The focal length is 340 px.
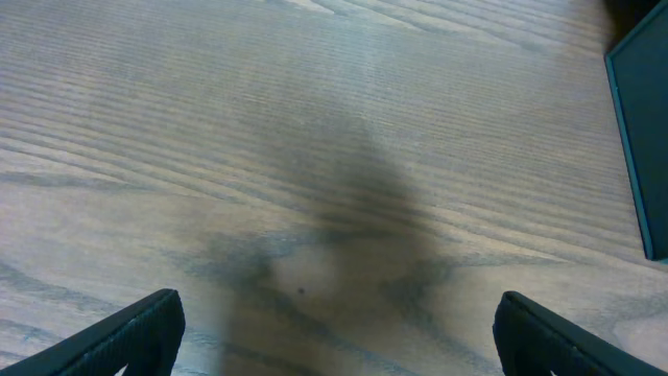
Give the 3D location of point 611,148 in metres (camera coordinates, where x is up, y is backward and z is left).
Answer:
(0.029, -0.243, -0.200)

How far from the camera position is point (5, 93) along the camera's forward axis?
0.222 m

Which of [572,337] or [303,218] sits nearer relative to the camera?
[572,337]

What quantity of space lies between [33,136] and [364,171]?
209 millimetres

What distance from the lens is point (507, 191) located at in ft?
0.725

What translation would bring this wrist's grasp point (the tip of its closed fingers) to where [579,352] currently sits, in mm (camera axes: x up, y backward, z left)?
(3, 32, -47)

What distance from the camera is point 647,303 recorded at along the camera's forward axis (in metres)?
0.197

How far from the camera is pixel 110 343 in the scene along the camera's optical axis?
66 millimetres

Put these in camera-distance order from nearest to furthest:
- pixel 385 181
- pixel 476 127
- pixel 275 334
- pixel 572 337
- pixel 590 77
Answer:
1. pixel 572 337
2. pixel 275 334
3. pixel 385 181
4. pixel 476 127
5. pixel 590 77

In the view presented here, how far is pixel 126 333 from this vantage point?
7.1cm

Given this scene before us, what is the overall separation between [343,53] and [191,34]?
11.7cm

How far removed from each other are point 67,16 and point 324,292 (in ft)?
0.925

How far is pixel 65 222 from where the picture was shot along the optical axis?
0.189 m

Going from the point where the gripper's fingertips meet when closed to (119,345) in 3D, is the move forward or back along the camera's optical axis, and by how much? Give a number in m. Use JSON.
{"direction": "back", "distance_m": 0.026}

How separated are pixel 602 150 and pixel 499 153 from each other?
80 mm

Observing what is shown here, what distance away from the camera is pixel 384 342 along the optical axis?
176mm

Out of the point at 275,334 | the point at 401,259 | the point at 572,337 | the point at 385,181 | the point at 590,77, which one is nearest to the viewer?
the point at 572,337

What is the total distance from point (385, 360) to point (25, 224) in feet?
0.691

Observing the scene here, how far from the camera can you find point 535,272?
7.84 inches

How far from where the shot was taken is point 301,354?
6.73 inches

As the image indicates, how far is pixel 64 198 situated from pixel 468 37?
0.312 meters

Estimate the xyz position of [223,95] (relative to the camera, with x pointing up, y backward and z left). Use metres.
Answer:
(0.065, -0.235, 0.078)

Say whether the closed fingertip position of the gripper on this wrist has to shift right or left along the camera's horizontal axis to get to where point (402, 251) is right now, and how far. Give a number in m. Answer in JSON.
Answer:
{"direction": "right", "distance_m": 0.040}

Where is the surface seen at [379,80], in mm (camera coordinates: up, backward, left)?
(80, -252, -32)

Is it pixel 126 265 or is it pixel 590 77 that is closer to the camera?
pixel 126 265

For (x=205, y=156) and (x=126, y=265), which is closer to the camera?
(x=126, y=265)

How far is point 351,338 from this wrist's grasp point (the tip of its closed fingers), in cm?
9.2
